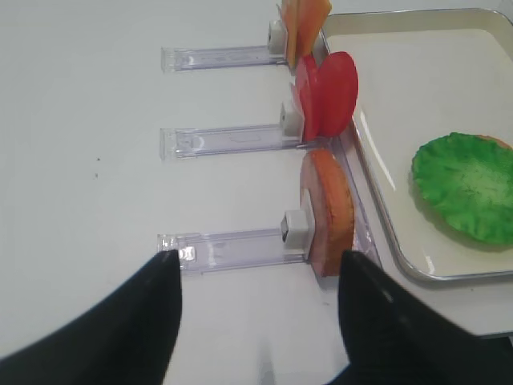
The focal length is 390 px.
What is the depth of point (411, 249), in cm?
34.6
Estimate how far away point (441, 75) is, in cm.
47.7
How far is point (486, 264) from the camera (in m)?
0.34
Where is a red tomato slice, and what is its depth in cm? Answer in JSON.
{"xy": [337, 74], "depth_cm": 36.5}
